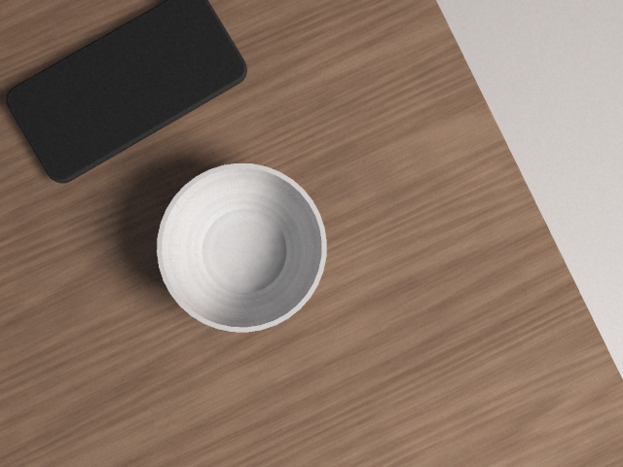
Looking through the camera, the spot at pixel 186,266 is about 59.2 centimeters away.
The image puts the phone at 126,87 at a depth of 60.7 centimeters.
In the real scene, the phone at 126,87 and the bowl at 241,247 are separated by 13.0 centimeters, point to point.
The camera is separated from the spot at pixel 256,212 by 60.6 centimeters.
